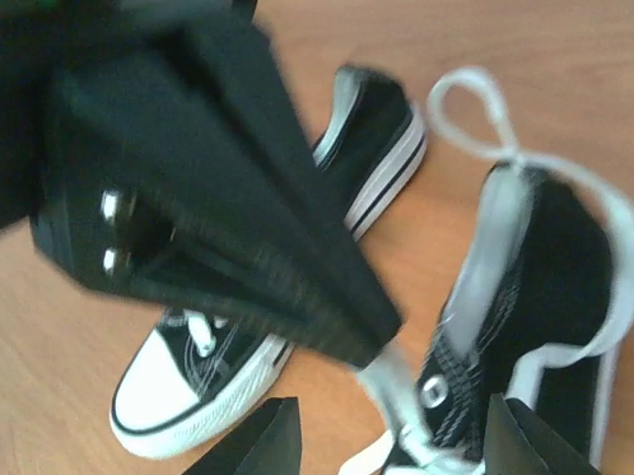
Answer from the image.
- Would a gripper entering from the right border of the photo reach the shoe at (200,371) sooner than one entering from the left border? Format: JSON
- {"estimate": "no"}
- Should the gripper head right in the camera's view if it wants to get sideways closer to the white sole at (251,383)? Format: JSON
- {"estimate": "no"}
